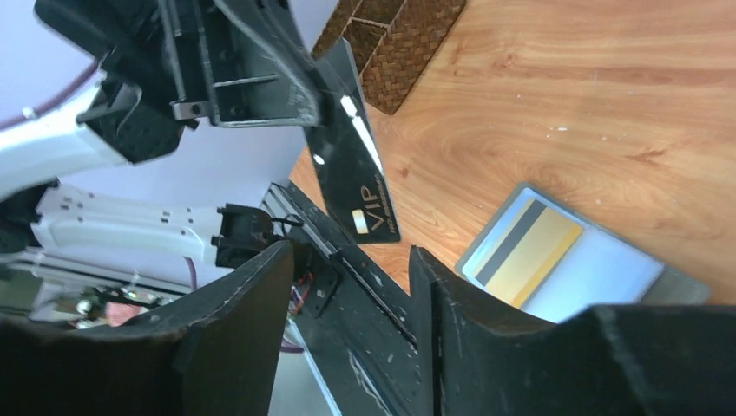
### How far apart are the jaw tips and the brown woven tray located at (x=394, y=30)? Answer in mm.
418 mm.

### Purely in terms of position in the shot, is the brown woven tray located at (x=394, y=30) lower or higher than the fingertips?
Higher.

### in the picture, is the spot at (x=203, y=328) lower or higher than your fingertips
Lower.

